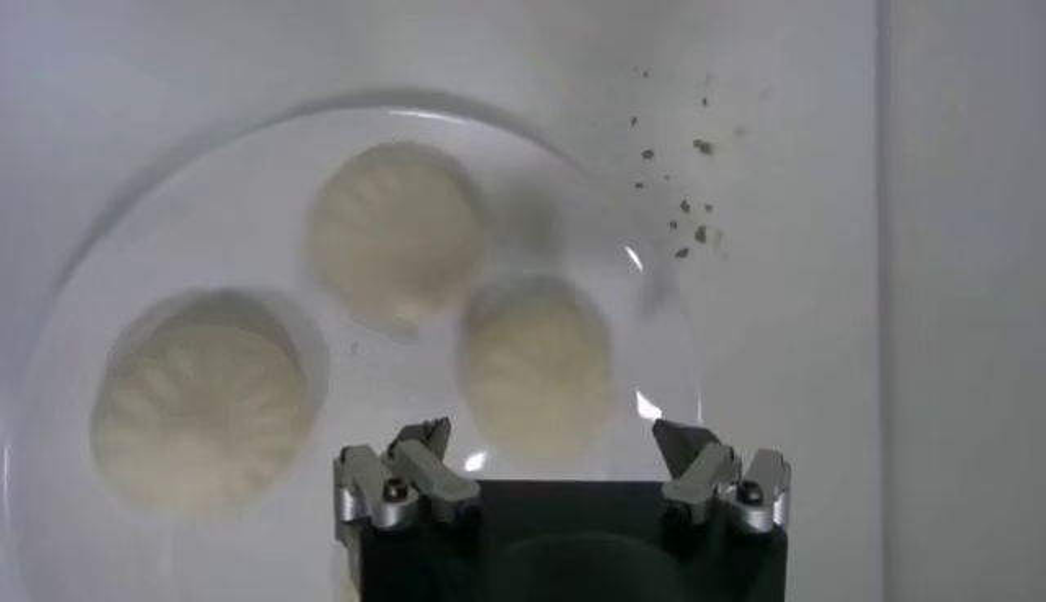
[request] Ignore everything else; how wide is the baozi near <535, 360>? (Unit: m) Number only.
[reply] 0.085
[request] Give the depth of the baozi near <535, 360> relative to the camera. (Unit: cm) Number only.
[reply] 29.4
